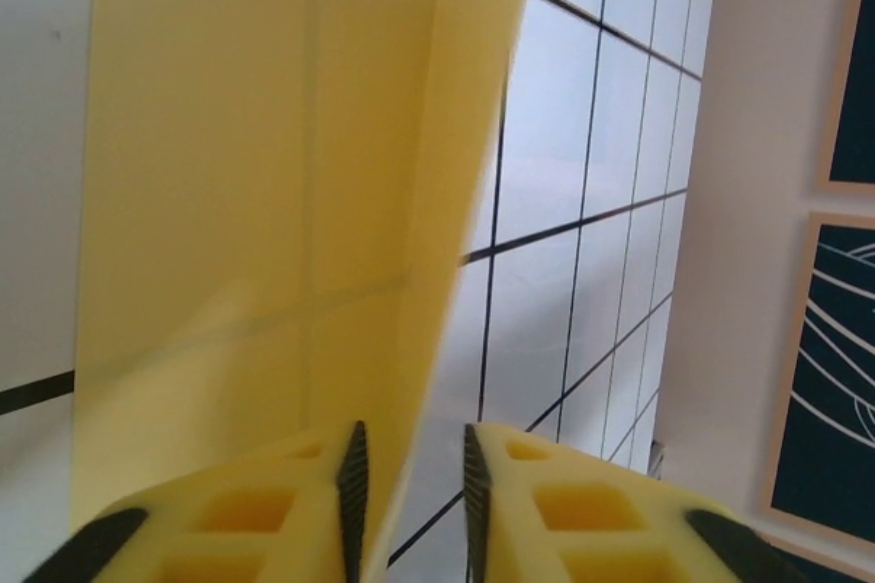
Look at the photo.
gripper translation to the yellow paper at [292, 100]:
left 28 mm; up 42 mm; forward 62 mm
